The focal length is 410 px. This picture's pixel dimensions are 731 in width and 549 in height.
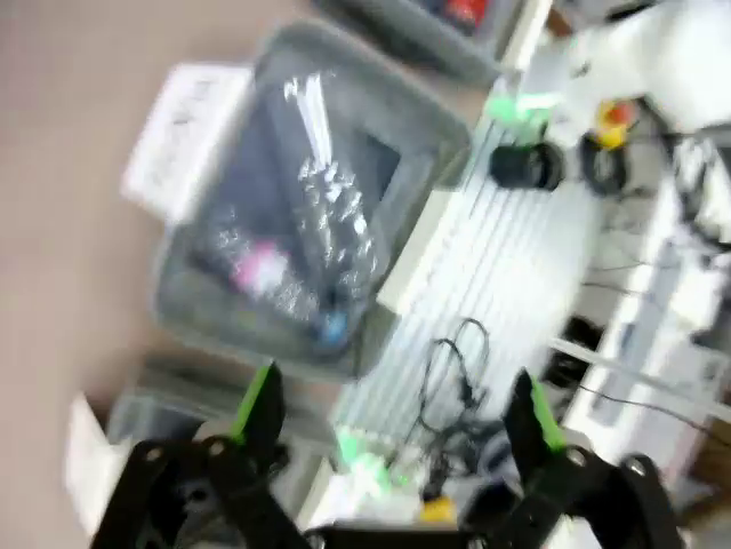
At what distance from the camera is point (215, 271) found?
392mm

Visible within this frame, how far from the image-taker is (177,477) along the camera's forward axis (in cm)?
8.8

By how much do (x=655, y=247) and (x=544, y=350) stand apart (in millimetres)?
345

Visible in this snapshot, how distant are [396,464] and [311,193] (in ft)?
1.65

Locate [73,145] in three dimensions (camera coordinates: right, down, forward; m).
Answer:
(-0.283, -0.131, 0.317)

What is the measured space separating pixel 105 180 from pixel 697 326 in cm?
131.6

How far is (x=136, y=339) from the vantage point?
378 millimetres

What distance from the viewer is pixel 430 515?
2.358ft

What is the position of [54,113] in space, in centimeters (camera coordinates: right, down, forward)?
(-30.5, -16.3, 30.1)

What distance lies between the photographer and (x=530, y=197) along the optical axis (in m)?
0.72

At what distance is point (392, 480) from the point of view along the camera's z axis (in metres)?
0.66

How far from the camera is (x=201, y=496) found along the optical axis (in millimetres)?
89

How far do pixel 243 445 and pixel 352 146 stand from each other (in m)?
0.38

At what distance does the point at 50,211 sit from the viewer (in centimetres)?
31.9

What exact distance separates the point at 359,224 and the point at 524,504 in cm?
38.3

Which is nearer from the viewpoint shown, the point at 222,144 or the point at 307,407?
the point at 222,144

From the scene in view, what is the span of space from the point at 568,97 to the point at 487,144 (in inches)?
6.45

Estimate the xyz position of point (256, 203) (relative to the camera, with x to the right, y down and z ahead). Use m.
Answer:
(-0.108, -0.077, 0.398)

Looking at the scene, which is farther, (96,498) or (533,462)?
(96,498)

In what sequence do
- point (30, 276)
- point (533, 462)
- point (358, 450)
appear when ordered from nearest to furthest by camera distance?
point (533, 462), point (30, 276), point (358, 450)

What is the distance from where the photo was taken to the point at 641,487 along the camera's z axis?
0.07 m

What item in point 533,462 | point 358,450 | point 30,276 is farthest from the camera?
point 358,450

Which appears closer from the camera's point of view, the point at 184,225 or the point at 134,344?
the point at 184,225
